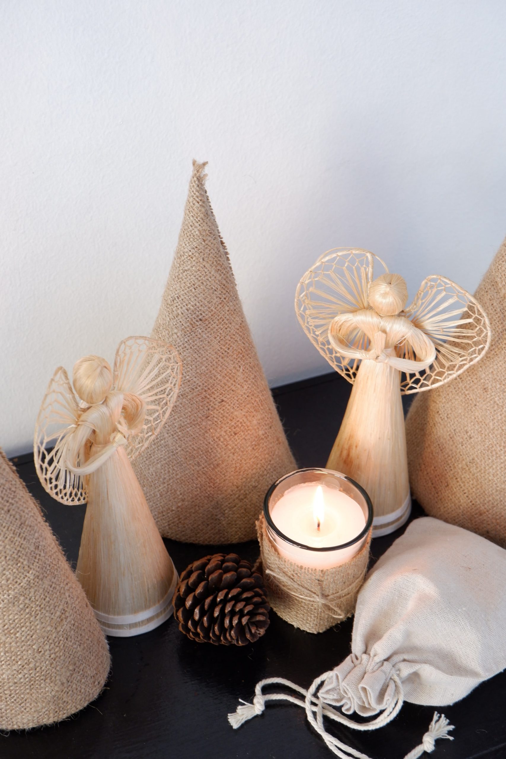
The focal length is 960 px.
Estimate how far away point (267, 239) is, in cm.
63.3
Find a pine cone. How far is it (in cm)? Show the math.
Position in the image: (221, 601)
Edge pixels: (180, 578), (268, 626)
Span in the image = √((268 - 180)² + (626 - 578)²) = 100 px
Real span ≈ 5.2 cm
Depth = focal length · real span / span in the image = 960 · 5.2 / 100 = 49.9 cm
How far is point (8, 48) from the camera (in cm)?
51.4
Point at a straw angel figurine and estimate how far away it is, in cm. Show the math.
Position in the image: (111, 478)
Edge pixels: (105, 360), (123, 635)
Span in the image = √((123 - 105)² + (635 - 360)²) = 276 px
Real span ≈ 14.1 cm
Depth = focal length · real span / span in the image = 960 · 14.1 / 276 = 49.0 cm
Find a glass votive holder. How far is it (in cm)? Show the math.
Position in the image: (315, 546)
Edge pixels: (310, 631), (318, 469)
Span in the image = √((318 - 310)² + (631 - 469)²) = 162 px
Real span ≈ 8.6 cm
Depth = focal length · real span / span in the image = 960 · 8.6 / 162 = 51.0 cm
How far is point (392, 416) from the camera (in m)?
0.543
